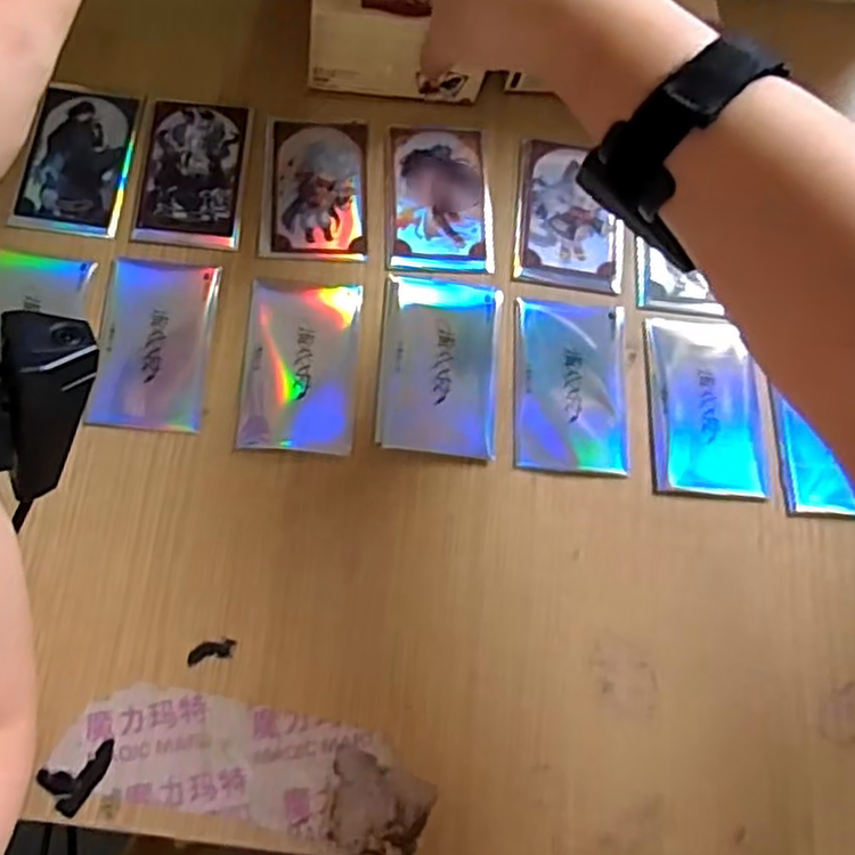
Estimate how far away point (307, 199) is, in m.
0.437
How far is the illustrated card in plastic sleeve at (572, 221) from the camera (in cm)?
44.0
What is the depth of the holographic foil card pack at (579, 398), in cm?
41.2
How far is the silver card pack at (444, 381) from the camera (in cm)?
40.9
